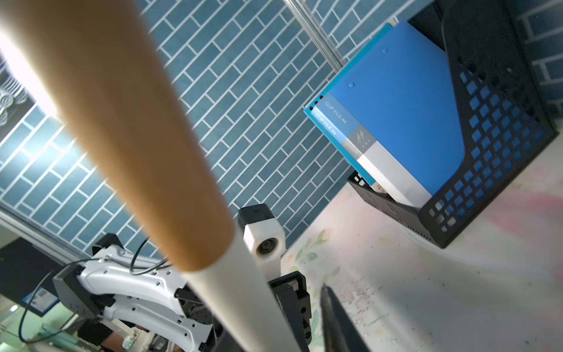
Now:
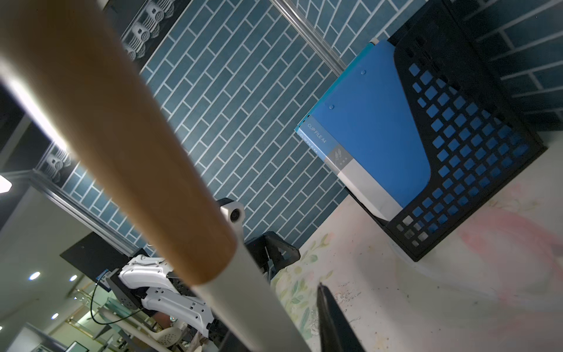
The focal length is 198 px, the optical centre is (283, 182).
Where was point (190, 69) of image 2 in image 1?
[168, 39]
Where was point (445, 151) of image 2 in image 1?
[478, 131]
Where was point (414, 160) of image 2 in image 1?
[439, 143]
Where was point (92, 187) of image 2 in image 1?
[21, 176]
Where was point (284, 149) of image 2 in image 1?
[276, 140]
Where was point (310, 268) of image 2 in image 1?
[310, 266]
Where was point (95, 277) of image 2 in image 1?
[22, 298]
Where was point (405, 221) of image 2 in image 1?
[437, 205]
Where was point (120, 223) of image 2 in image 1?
[64, 224]
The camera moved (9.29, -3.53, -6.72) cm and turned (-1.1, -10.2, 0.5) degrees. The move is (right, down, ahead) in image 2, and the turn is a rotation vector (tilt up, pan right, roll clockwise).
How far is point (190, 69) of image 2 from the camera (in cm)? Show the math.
Match in image 1: (168, 39)
Lens distortion: small, but non-square pixels can throw off triangulation
Depth by eye ≈ 69.1 cm
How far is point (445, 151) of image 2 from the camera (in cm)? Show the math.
Match in image 1: (478, 131)
Lens distortion: small
Without the rotation = (478, 131) rotated by (1.1, 10.2, -0.5) degrees = (564, 112)
Shift in x = 564 - 445 = 119 px
Pixels from centre = 564 - 283 = 281 px
Depth = (focal length × move right - pixels from centre × move ahead) / shift = (198 × 9.29 - 281 × (-6.72)) / 119 = (1839.42 - (-1888.32)) / 119 = 3727.74 / 119 = 31.3 cm
